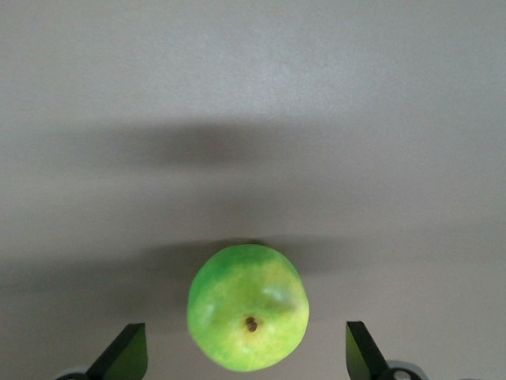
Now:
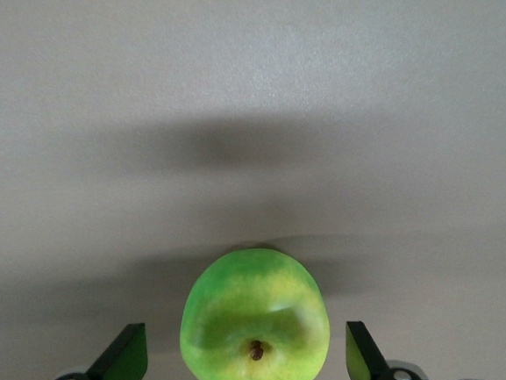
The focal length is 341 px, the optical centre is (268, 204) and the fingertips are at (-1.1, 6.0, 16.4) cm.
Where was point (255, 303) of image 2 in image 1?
[252, 286]
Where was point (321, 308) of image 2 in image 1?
[303, 292]
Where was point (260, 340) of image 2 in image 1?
[254, 317]
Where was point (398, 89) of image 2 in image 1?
[375, 106]
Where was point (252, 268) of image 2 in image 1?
[249, 259]
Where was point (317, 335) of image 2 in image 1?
[299, 312]
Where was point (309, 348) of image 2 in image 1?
[293, 322]
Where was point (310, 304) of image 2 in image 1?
[295, 288]
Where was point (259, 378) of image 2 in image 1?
[253, 346]
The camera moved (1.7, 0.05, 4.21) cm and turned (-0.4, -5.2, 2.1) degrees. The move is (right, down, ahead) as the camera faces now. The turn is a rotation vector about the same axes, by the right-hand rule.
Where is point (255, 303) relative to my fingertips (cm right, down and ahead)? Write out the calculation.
In image 1: (252, 286)
Lens distortion: small
Corrected for the turn = (252, 286) rotated by (0.4, 5.2, -2.1) degrees = (286, 283)
Disparity in x = 286 - 255 = 31 px
Pixels from centre = 286 - 268 = 18 px
Depth = (focal length * move right - pixels from centre * move ahead) / disparity = (341 * 1.7 - 18 * 4.21) / 31 = (579.7 - 75.78) / 31 = 503.92 / 31 = 16.3 cm
Right of the camera = (x - centre x) * depth / focal length = (255 - 268) * 16.3 / 341 = -0.6 cm
Down from the camera = (y - centre y) * depth / focal length = (303 - 204) * 16.3 / 341 = 4.7 cm
Offset = (right, down, depth) - fingertips = (-0.6, 4.7, 16.3) - (-1.1, 6.0, 16.4) = (0.5, -1.3, -0.1) cm
Would the fingertips close on that exact spot? maybe
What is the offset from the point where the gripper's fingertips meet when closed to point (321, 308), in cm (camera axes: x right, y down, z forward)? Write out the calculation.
In image 1: (303, 292)
Lens distortion: small
Corrected for the turn = (303, 292) rotated by (0.4, 5.2, -2.1) degrees = (338, 289)
Disparity in y = 289 - 308 = -19 px
Pixels from centre = 289 - 204 = 85 px
Depth = (focal length * move down - pixels from centre * move ahead) / disparity = (341 * 0.05 - 85 * 4.21) / (-19) = (17.05 - 357.85) / (-19) = -340.8 / (-19) = 17.9 cm
Right of the camera = (x - centre x) * depth / focal length = (321 - 268) * 17.9 / 341 = 2.8 cm
Down from the camera = (y - centre y) * depth / focal length = (308 - 204) * 17.9 / 341 = 5.5 cm
Offset = (right, down, depth) - fingertips = (2.8, 5.5, 17.9) - (-1.1, 6.0, 16.4) = (3.9, -0.5, 1.5) cm
Would the fingertips close on that exact spot? no
